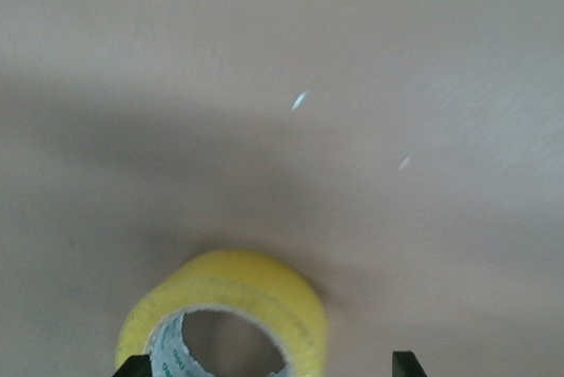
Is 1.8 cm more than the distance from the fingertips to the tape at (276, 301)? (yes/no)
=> No
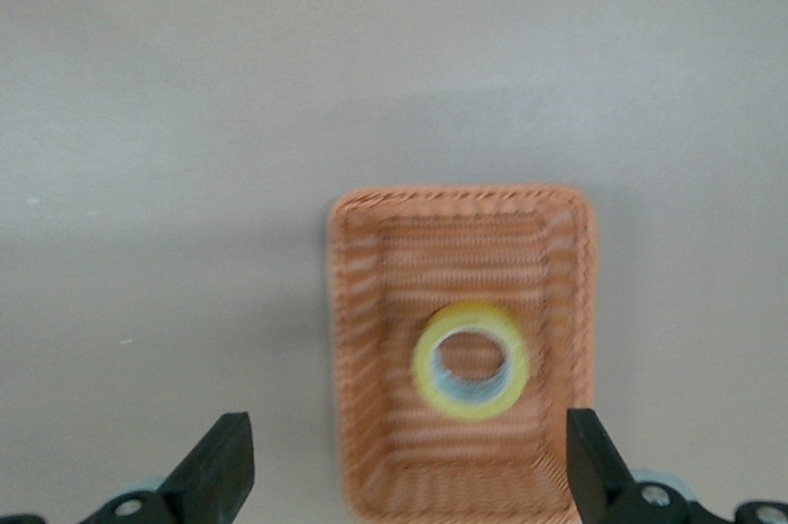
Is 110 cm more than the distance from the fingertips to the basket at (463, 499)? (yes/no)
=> Yes
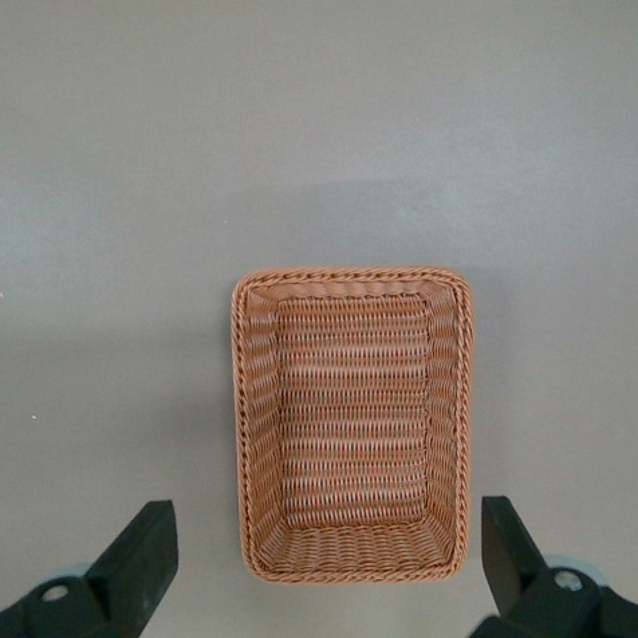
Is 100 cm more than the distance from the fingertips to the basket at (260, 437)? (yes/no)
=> Yes
